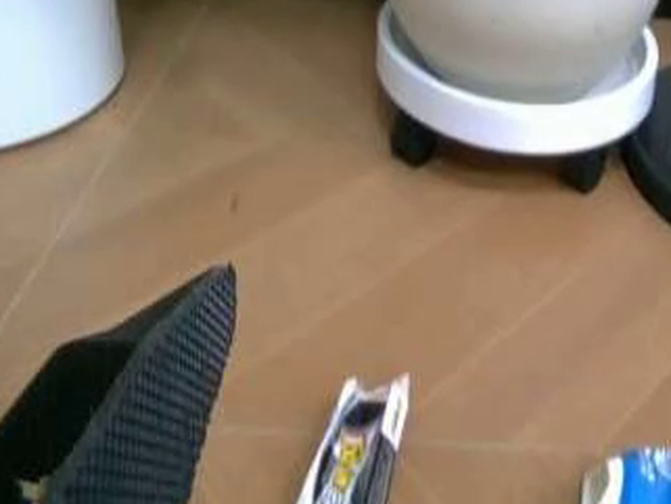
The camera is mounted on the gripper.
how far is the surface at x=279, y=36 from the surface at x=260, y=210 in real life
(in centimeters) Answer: 40.3 centimeters
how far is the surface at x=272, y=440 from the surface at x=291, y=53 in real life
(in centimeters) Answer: 64.2 centimeters
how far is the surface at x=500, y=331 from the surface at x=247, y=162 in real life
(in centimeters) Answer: 40.6 centimeters
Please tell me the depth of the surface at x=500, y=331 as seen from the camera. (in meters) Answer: 0.695 meters
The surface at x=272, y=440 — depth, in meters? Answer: 0.626 meters
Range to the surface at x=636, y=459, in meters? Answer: 0.516 meters
